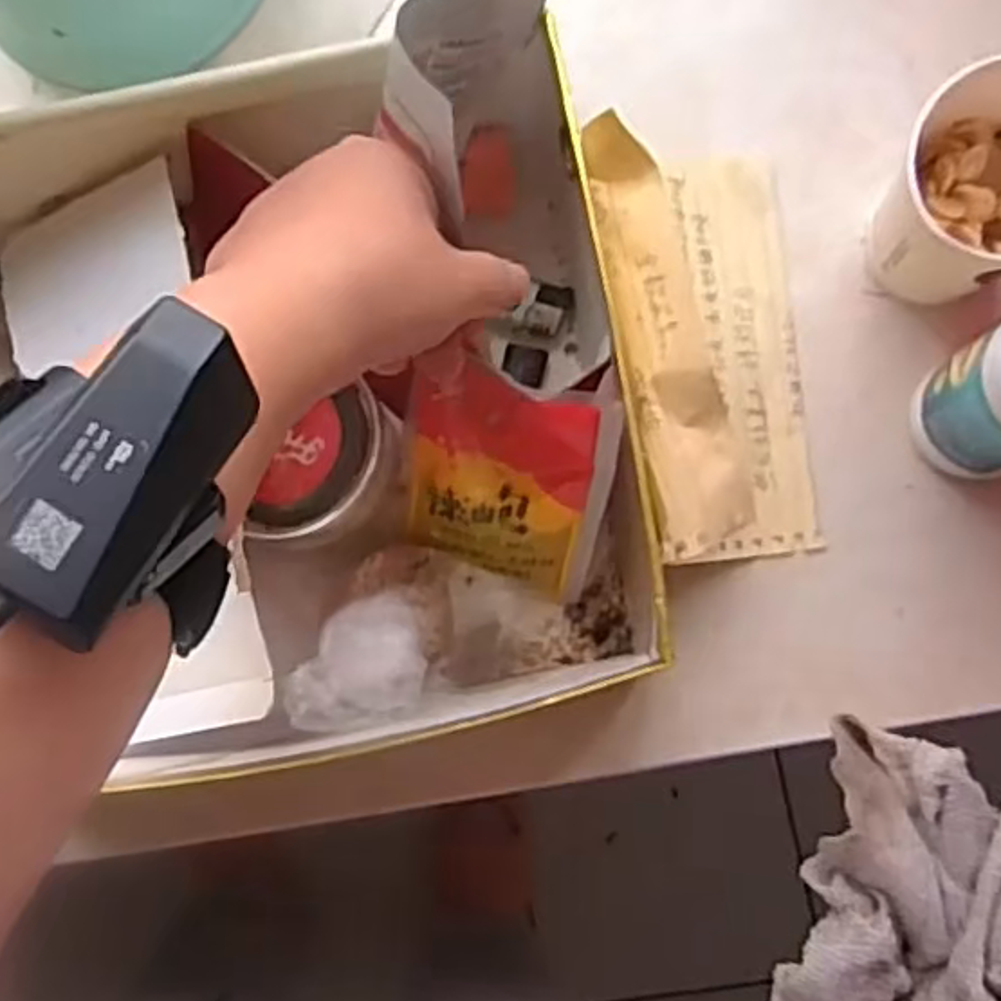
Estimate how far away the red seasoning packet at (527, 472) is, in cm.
41.4
